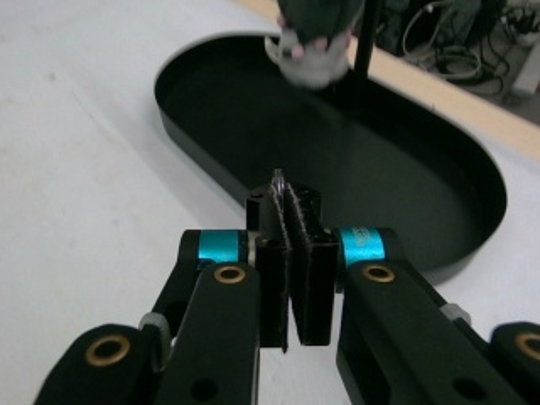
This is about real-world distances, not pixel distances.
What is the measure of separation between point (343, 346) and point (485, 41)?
193.6cm

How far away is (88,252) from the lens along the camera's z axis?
24.1 centimetres

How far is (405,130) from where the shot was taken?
30.8 centimetres

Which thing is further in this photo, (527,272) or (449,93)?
(449,93)

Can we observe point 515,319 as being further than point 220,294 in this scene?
Yes

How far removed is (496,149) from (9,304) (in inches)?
14.65

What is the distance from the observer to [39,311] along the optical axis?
0.21 metres

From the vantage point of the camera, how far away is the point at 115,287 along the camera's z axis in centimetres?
22.6

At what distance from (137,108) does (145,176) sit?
9.0cm

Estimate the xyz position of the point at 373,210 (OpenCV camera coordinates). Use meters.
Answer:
(0.073, 0.005, 0.266)

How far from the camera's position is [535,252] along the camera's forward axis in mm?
247

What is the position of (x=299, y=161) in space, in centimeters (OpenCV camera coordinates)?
(2.3, -3.3, 29.6)

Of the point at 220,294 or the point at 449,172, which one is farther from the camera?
the point at 449,172

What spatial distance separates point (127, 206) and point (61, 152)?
9.2 centimetres

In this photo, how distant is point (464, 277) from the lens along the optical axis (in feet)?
0.77

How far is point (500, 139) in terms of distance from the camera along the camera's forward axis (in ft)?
1.08

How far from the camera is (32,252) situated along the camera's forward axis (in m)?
0.24
